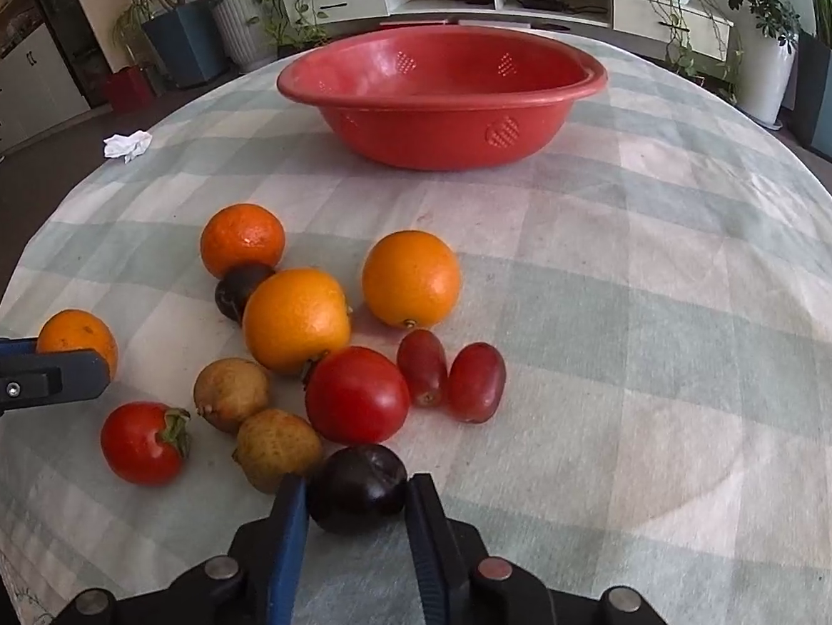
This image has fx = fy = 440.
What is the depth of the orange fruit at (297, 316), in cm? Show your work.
Actual size ≈ 3.9 cm
Edge pixels: (247, 347), (342, 290)
Size in pixels = sqrt((342 - 247)^2 + (347 - 290)^2) = 111 px
Depth = focal length * actual size / size in pixels = 440 * 3.9 / 111 = 15.5 cm
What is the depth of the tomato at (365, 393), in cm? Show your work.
Actual size ≈ 3.2 cm
Edge pixels: (304, 398), (408, 391)
Size in pixels = sqrt((408 - 304)^2 + (398 - 391)^2) = 104 px
Depth = focal length * actual size / size in pixels = 440 * 3.2 / 104 = 13.5 cm
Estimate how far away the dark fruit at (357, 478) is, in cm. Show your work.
Actual size ≈ 2.4 cm
Edge pixels: (357, 446), (357, 533)
Size in pixels = 533 - 446 = 87 px
Depth = focal length * actual size / size in pixels = 440 * 2.4 / 87 = 12.1 cm
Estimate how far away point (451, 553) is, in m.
0.09
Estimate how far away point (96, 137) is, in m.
2.11
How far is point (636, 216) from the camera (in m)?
0.18
